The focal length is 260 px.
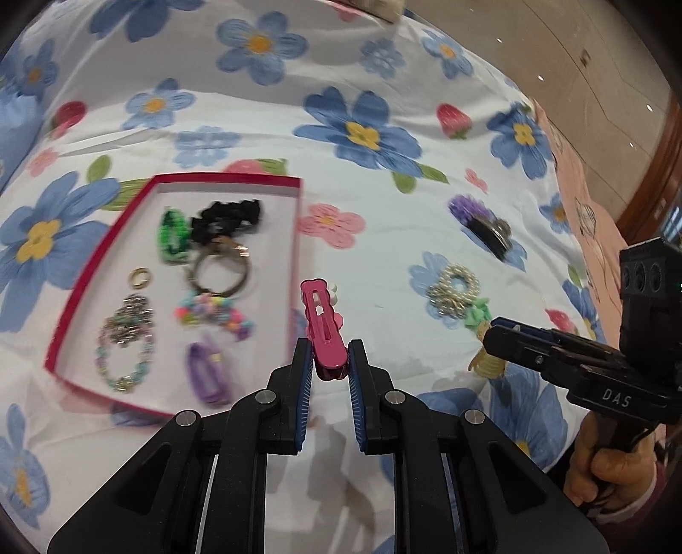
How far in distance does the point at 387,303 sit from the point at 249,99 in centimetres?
45.8

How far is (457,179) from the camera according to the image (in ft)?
1.71

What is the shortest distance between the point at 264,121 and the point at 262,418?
1.609 ft

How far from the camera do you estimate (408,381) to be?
0.652 feet

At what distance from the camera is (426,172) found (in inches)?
19.23

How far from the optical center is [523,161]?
1.795 feet

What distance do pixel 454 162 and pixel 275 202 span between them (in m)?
0.49

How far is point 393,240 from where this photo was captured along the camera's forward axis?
0.32 metres

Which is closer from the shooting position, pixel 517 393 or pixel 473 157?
pixel 517 393

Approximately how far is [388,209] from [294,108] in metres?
0.31

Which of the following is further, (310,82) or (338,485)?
(310,82)

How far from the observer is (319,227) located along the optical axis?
0.30 meters

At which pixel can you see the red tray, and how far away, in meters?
(291,263), 0.259 meters

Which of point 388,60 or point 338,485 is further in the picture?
point 388,60

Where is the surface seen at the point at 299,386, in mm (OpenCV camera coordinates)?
(-11, 37, 88)

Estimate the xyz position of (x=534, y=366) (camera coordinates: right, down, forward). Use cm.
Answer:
(12.4, 5.2, 11.6)

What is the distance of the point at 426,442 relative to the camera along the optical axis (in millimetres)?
59

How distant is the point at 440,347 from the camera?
0.755 ft
